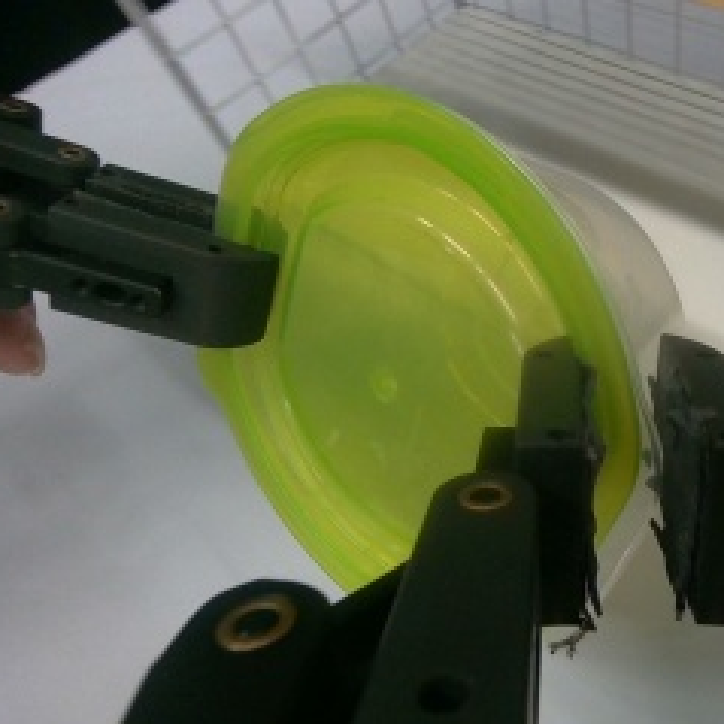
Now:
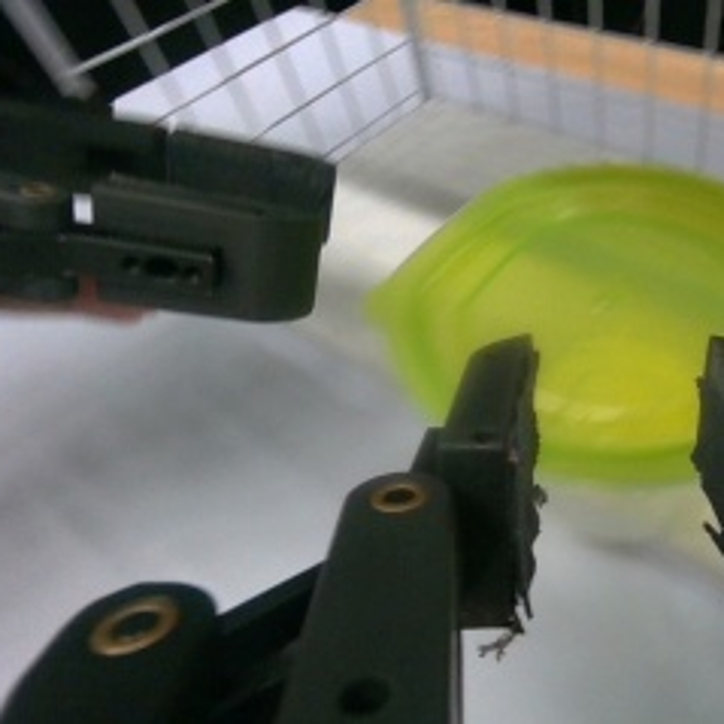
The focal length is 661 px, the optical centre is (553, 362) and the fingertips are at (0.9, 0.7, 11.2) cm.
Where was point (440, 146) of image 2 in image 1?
[475, 55]
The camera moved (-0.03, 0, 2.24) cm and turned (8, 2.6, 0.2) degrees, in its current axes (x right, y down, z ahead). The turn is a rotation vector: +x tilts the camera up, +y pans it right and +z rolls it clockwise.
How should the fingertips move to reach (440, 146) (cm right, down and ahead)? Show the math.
In image 1: (475, 55)
Lens distortion: small
Corrected for the turn = (475, 55) rotated by (-8, -2.6, -0.2) degrees = (448, 160)
Parallax in y = 160 - 146 = 14 px
Pixels from centre = 160 - 362 = -202 px
Depth = (focal length * move down - pixels from centre * move ahead) / parallax = (661 * 0 - (-202) * 2.24) / 14 = (0 - (-452.48)) / 14 = 452.48 / 14 = 32.3 cm
Right of the camera = (x - centre x) * depth / focal length = (440 - 553) * 32.3 / 661 = -5.5 cm
Down from the camera = (y - centre y) * depth / focal length = (146 - 362) * 32.3 / 661 = -10.6 cm
From the fingertips = (right, down, depth) - fingertips = (-5.5, -10.6, 32.3) - (0.9, 0.7, 11.2) = (-6.4, -11.3, 21.1) cm
If I closed now, would that point be between the fingertips? no
